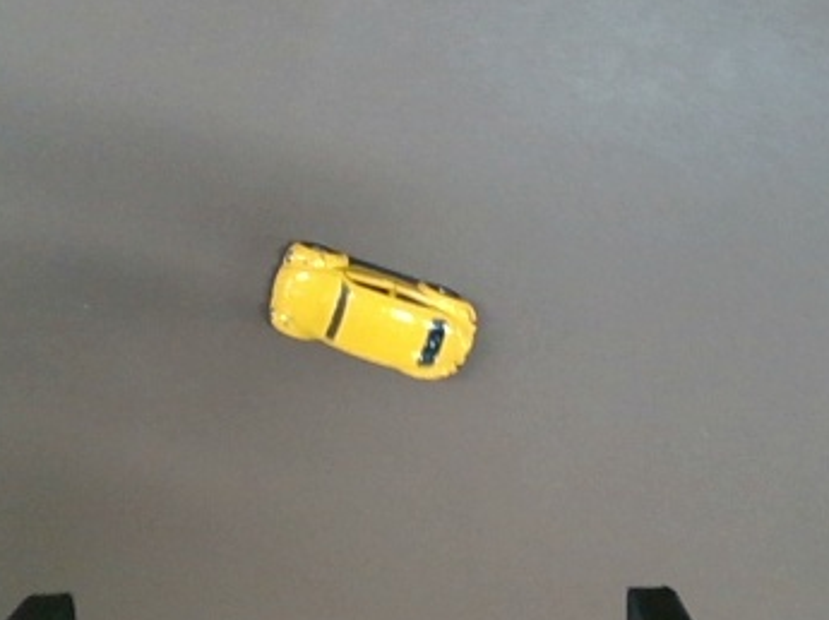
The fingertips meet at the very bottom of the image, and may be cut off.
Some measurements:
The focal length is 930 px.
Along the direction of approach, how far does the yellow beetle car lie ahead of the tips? 29.7cm.
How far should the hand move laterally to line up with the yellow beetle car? Right 0.4cm.
